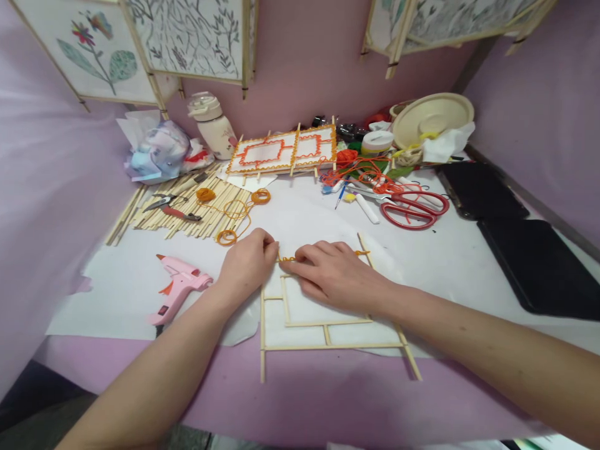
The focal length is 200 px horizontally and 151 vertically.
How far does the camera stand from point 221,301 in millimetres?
231

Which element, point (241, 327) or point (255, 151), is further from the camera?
point (255, 151)

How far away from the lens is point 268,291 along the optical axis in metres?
0.290

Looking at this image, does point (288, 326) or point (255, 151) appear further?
point (255, 151)

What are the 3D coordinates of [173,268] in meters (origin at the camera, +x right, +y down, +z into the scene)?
(-0.205, 0.095, 0.298)

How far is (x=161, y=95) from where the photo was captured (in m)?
0.329

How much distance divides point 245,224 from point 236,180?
16.6 cm

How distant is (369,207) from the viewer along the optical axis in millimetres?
384

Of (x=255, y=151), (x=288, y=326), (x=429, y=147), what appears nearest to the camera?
(x=288, y=326)

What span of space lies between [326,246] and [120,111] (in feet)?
2.044

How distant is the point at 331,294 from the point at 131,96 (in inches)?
21.12

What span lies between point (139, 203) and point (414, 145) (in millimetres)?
650

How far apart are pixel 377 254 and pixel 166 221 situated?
41.5 cm

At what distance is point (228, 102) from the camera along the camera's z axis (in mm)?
517

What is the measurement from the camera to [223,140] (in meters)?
0.479

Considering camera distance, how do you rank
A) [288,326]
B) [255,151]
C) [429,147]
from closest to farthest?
[288,326], [429,147], [255,151]

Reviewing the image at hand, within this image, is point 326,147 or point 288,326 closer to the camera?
point 288,326

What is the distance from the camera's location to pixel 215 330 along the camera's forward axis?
0.233m

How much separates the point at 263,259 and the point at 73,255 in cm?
37.2

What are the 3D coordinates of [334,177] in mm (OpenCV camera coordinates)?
(67, -130, 426)

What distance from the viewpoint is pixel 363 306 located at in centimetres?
23.9

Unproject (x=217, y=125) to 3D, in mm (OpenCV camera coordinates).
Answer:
(-197, -315, 451)

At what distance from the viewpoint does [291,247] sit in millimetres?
334
